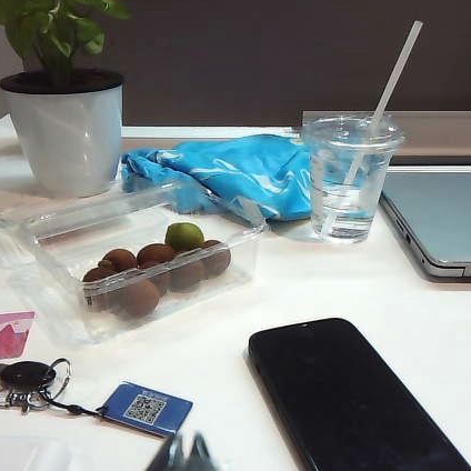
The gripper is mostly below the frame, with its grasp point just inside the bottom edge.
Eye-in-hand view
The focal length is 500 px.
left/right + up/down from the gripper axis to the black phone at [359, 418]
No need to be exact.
right 8 cm, down 15 cm
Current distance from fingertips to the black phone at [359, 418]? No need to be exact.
22 cm
